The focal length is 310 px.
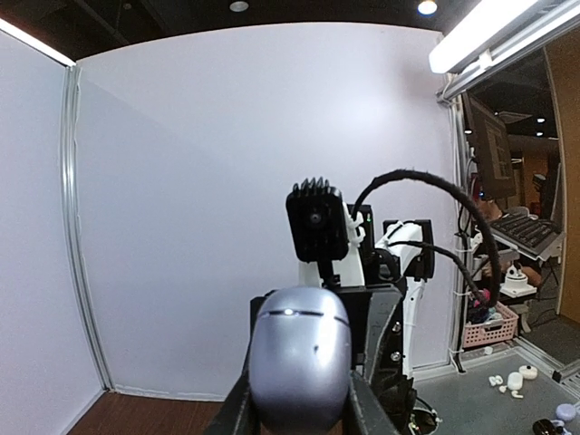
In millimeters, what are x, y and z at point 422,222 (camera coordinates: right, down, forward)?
(225, -9, 520)

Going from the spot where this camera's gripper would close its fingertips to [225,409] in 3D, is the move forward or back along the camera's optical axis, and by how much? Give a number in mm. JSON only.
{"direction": "back", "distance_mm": 25}

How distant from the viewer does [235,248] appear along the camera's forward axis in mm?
702

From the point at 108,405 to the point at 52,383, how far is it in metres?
0.166

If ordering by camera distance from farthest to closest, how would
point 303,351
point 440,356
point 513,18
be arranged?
point 440,356, point 513,18, point 303,351

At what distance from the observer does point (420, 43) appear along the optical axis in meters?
0.659

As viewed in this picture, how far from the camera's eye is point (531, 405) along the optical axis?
46.7 centimetres

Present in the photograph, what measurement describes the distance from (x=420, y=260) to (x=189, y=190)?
0.528m

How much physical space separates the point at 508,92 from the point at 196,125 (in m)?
4.587

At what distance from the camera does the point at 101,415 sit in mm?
559

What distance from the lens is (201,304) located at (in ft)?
2.338

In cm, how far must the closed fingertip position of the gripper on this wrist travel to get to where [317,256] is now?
12.3

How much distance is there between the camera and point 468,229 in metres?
0.671

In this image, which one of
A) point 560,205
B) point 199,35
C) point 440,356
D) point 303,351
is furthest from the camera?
point 560,205

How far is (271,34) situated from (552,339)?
2804 millimetres

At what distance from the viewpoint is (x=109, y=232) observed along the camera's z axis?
0.694 meters

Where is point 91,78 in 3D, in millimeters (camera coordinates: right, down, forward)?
(-583, -419, 654)

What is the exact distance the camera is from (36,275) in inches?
21.12

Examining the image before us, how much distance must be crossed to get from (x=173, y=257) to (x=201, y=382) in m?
0.353

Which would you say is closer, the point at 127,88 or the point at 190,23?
the point at 127,88

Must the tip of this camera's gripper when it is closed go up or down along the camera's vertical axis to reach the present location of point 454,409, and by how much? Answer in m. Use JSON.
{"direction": "down", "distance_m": 0.357}

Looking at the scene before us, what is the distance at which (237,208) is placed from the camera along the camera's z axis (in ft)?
2.279

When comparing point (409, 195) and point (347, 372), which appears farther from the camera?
point (409, 195)

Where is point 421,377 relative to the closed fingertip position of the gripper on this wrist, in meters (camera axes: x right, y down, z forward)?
(0.327, 0.345, 0.605)

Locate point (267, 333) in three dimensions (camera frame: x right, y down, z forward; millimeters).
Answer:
(-8, 27, 75)

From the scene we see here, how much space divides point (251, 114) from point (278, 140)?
9.0 cm

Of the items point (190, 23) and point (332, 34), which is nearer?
point (332, 34)
